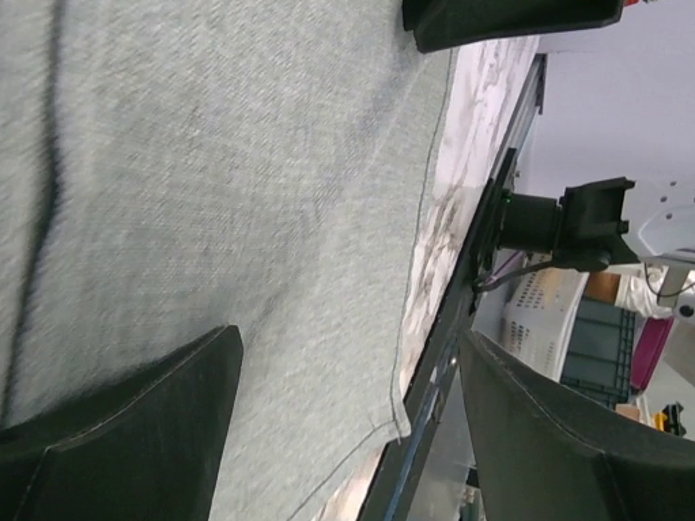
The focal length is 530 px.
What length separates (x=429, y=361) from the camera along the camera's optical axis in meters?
0.429

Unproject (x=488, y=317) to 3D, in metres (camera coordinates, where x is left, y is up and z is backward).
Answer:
(-0.199, -0.080, -0.740)

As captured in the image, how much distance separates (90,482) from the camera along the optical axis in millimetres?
72

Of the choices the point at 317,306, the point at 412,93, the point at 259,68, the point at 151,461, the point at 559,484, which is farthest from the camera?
the point at 412,93

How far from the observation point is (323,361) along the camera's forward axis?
0.743ft

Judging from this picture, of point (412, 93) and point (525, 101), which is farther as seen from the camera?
point (525, 101)

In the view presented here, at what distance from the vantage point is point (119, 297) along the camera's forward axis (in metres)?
0.116

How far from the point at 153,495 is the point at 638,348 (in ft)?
9.499

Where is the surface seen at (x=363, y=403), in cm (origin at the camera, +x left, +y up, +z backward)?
(-0.9, -7.7, -28.6)

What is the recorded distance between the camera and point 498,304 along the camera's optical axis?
32.04 inches

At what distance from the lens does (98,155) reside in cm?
10.5

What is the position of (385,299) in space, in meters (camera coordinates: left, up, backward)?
(-0.021, -0.022, -0.291)

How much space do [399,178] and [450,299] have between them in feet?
0.719

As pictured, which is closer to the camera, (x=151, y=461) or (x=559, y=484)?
(x=559, y=484)

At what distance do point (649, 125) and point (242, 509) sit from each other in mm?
785

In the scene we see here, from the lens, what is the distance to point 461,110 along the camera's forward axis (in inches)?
14.74

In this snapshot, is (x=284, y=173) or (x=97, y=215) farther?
(x=284, y=173)

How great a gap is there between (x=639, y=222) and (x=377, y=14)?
0.381 meters

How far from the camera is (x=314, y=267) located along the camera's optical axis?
0.665ft

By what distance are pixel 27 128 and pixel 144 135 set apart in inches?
1.04

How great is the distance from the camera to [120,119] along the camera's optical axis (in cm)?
10.9

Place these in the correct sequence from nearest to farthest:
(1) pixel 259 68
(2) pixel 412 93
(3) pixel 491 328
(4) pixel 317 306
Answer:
(1) pixel 259 68
(4) pixel 317 306
(2) pixel 412 93
(3) pixel 491 328

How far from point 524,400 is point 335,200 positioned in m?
0.133
